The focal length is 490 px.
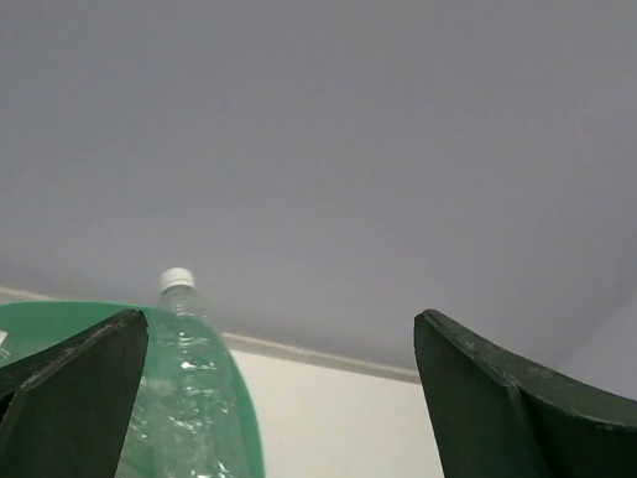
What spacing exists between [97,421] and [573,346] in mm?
1029

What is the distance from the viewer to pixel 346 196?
0.69 m

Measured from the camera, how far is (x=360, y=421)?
762mm

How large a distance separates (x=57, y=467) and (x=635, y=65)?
0.77m

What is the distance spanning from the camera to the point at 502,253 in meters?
0.80

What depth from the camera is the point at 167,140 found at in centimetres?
61.0

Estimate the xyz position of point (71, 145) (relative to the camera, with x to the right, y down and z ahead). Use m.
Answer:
(-0.308, -0.116, 0.594)

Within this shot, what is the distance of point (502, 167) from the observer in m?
0.71

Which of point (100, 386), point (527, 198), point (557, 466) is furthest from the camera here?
point (527, 198)

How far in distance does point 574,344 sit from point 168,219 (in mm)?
806

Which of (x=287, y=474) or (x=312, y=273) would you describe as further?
(x=312, y=273)

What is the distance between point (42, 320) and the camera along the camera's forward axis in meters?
0.37

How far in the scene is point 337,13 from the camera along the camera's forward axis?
0.55 m

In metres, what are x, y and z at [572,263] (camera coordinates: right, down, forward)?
(0.428, 0.041, 0.830)

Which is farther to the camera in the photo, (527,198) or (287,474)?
(527,198)

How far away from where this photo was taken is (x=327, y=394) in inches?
30.74

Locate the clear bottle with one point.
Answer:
(188, 394)

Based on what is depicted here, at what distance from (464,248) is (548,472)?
73.3 cm
